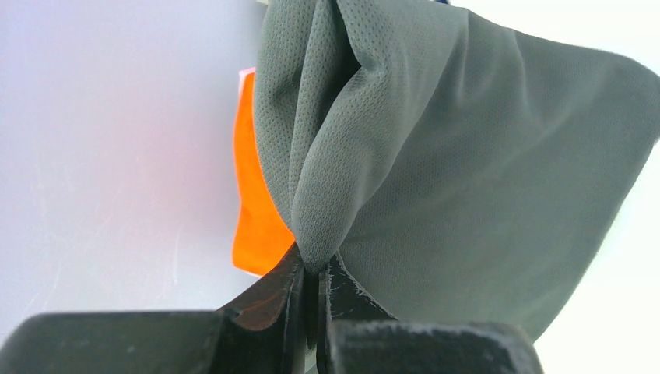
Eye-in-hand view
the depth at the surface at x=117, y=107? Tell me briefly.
I'd estimate 354 mm.

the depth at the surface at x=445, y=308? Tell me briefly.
I'd estimate 202 mm.

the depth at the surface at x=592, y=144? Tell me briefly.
I'd estimate 204 mm.

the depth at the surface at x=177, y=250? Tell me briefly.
I'd estimate 415 mm.

